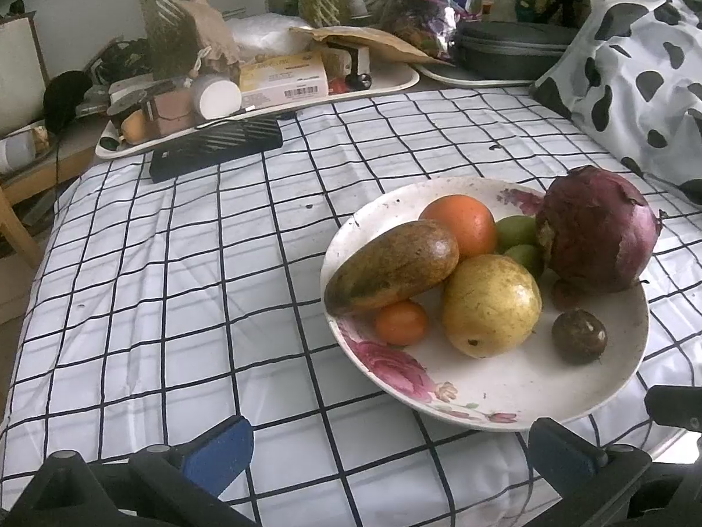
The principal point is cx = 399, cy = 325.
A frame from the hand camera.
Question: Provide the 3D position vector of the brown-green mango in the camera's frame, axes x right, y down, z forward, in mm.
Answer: [1, -23, 215]

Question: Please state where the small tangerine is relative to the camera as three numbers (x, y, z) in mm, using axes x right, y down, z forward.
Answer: [5, 1, 235]

